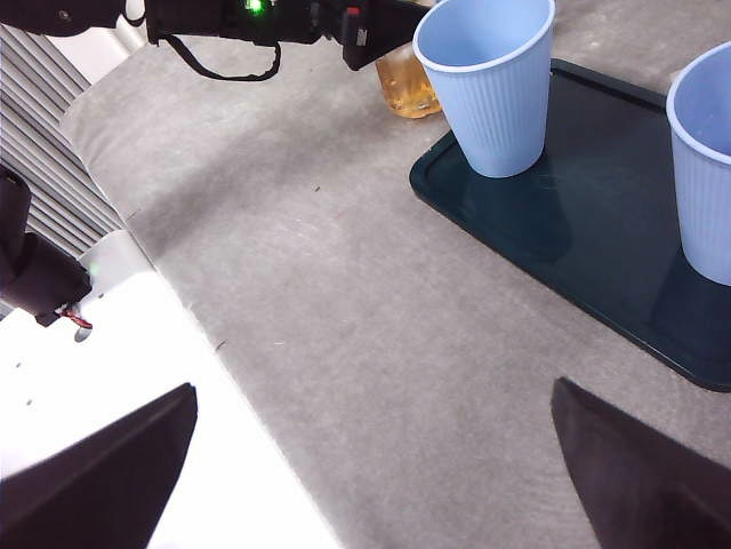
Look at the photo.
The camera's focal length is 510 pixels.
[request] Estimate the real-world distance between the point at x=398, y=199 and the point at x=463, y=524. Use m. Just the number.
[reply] 0.238
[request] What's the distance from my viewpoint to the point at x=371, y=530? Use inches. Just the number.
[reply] 11.1
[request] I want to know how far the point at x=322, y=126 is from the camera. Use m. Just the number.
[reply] 0.497
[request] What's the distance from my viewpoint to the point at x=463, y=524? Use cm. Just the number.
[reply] 26.9
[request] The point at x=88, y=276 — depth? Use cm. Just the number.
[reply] 49.1
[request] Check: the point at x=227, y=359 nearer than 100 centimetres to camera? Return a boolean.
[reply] true
